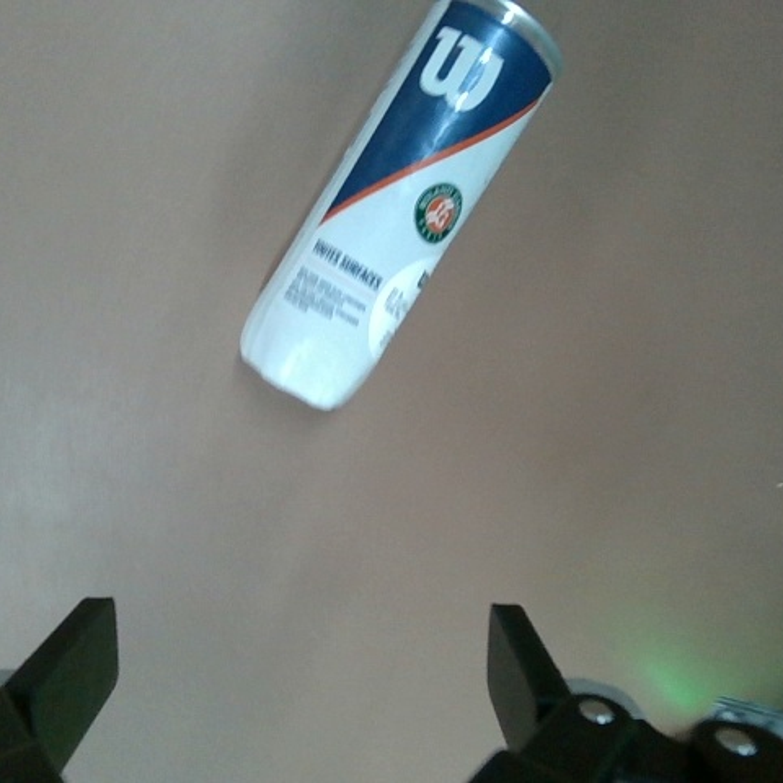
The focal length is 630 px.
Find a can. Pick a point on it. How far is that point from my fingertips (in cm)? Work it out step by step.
Where the fingertips would meet: at (303, 637), depth: about 16.4 cm
Can: at (480, 64), depth: about 29.5 cm
Ahead = object depth - fingertip depth = 29.5 - 16.4 = 13.1 cm
Right of the fingertips: about 7.5 cm
Down from the fingertips: about -21.9 cm
Total distance = sqrt(ahead^2 + right^2 + down^2) = sqrt(13.1^2 + 7.5^2 + (-21.9)^2) = 26.6 cm
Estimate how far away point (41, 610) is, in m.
0.419
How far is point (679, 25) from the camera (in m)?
0.380
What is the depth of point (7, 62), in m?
0.322
